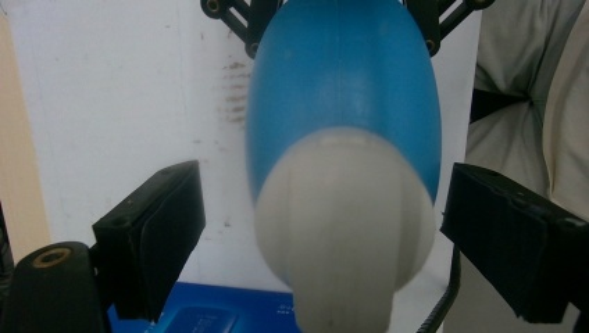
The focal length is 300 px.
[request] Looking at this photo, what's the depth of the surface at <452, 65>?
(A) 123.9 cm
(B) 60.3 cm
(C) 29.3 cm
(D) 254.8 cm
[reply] (C) 29.3 cm
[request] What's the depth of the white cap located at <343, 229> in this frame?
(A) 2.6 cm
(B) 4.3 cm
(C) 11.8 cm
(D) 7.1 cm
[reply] (B) 4.3 cm
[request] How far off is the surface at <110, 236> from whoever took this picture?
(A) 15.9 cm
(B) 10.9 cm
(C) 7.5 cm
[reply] (C) 7.5 cm
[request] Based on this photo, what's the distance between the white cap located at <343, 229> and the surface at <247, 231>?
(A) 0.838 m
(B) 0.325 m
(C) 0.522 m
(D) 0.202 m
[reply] (B) 0.325 m
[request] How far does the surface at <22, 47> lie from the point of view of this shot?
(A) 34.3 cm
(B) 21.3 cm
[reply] (A) 34.3 cm
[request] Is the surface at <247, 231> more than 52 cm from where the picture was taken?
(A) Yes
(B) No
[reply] (B) No
